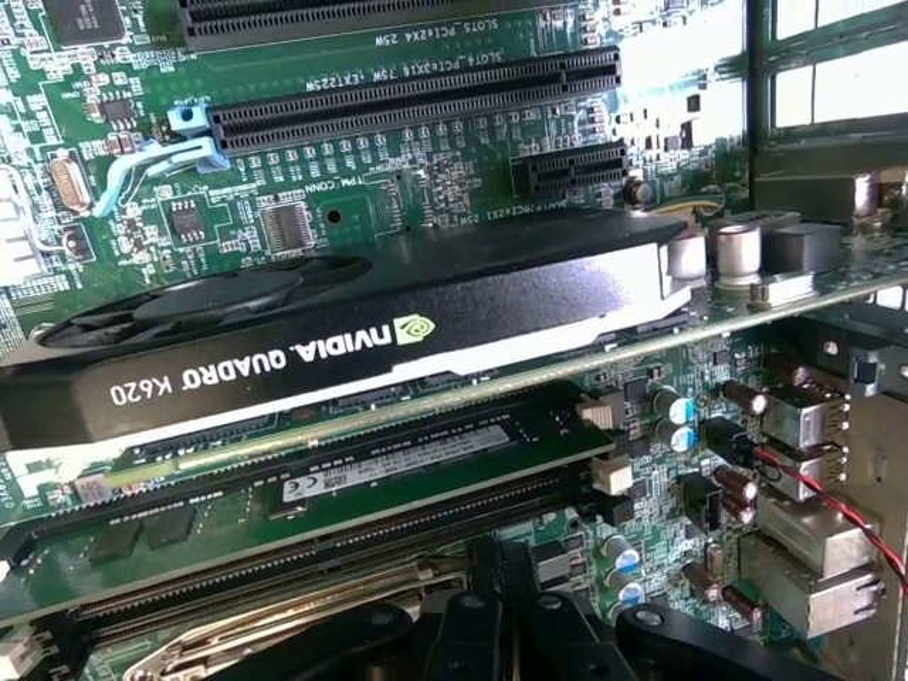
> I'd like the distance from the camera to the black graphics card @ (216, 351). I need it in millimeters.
62 millimeters
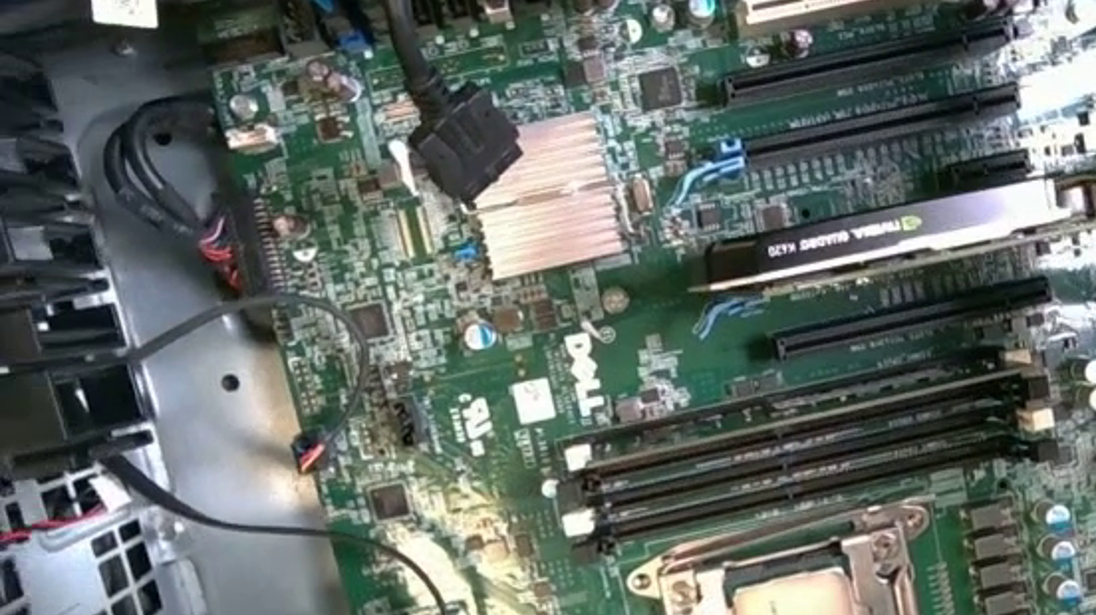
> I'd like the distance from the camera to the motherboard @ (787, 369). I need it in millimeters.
258 millimeters
